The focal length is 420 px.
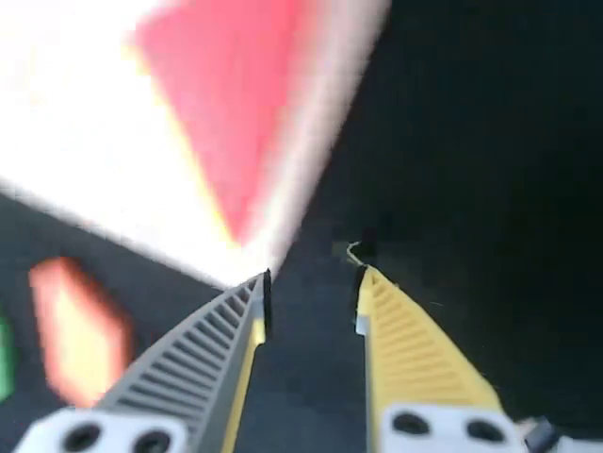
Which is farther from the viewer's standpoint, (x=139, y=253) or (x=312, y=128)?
(x=139, y=253)

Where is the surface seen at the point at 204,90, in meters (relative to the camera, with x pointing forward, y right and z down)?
(0.121, -0.027, -0.039)

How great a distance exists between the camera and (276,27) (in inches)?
4.46

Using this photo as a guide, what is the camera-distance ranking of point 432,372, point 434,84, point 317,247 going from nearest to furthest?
1. point 432,372
2. point 434,84
3. point 317,247

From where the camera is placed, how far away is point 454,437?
0.071 metres

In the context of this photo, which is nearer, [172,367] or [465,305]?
[172,367]

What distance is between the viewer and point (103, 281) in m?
0.155

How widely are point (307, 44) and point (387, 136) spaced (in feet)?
0.108

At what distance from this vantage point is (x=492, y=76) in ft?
0.359

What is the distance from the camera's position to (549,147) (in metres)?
0.114

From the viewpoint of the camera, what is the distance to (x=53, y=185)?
146mm

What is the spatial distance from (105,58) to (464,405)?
13.3 centimetres

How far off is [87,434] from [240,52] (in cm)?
9.6

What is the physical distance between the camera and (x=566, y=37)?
0.340 ft

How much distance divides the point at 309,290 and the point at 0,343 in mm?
135

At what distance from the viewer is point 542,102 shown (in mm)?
110

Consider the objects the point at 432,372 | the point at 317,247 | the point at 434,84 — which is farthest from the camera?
the point at 317,247

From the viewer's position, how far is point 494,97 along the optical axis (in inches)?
4.36

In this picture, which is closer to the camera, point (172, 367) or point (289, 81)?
point (172, 367)

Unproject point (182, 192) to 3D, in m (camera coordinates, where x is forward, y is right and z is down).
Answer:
(0.138, -0.038, -0.011)

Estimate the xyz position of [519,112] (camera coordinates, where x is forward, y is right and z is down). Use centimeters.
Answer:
(11.2, 5.7, -3.0)

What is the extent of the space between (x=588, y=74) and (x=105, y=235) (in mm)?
151

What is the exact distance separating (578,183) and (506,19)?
4.7 centimetres
